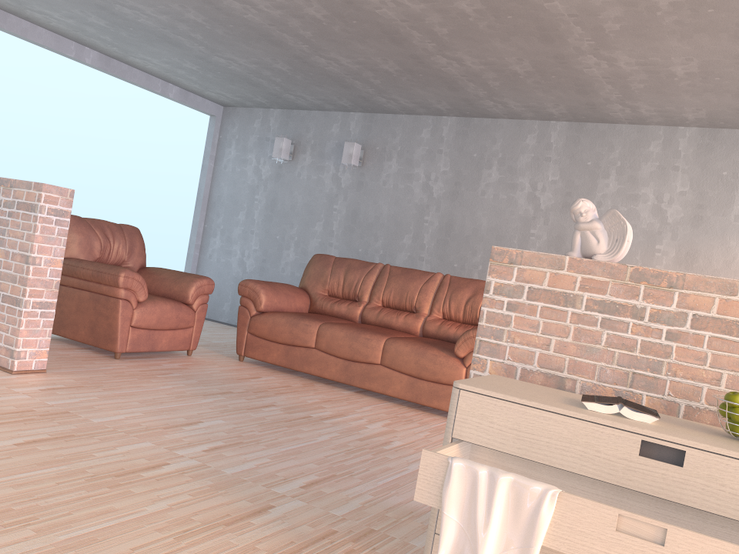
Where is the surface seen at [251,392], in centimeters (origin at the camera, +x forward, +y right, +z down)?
(430, -75, 73)

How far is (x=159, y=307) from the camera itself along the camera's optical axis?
485 cm

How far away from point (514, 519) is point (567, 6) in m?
2.96

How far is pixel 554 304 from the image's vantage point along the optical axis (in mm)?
2340

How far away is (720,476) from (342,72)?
4.71 metres

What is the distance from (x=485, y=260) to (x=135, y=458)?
4216 mm

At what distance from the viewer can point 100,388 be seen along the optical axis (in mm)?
3727

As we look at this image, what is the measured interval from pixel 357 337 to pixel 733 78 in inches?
117

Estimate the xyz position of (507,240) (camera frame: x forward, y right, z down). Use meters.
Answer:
(6.21, 1.26, -0.33)

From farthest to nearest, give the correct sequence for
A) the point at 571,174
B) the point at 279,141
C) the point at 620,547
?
the point at 279,141
the point at 571,174
the point at 620,547

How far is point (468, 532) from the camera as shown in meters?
1.73

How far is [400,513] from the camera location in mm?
2591

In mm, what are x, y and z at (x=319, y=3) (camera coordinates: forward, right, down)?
(4256, -313, -1700)

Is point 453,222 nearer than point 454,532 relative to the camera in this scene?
No

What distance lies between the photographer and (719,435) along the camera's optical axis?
1860 millimetres

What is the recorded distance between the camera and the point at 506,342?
2.41 metres

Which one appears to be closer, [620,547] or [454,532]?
[620,547]

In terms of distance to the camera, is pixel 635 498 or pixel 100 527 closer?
pixel 635 498

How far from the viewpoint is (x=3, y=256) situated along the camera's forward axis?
383 cm

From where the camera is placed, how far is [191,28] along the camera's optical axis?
205 inches

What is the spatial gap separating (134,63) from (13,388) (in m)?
4.15

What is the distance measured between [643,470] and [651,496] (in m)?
0.17

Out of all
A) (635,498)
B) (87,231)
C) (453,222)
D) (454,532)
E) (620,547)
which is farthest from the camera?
(453,222)
